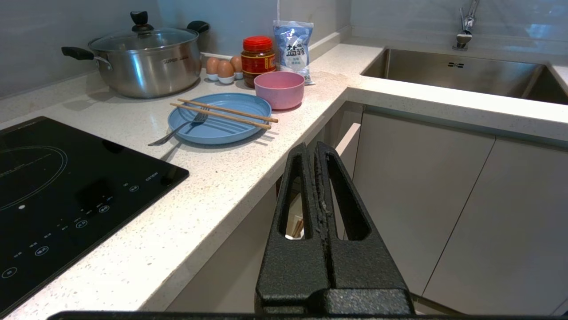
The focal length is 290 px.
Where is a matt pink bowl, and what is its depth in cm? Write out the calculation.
Pixel: (281, 94)
Endpoints: (255, 90), (303, 90)
Apparent span = 303 − 255 = 48 px
Actual span ≈ 10.5 cm
Depth = focal length × actual span / apparent span = 290 × 10.5 / 48 = 63.4 cm
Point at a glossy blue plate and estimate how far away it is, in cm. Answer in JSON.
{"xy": [219, 131], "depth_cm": 55.6}
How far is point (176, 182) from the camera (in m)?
0.431
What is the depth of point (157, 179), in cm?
43.3
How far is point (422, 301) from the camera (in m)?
1.088
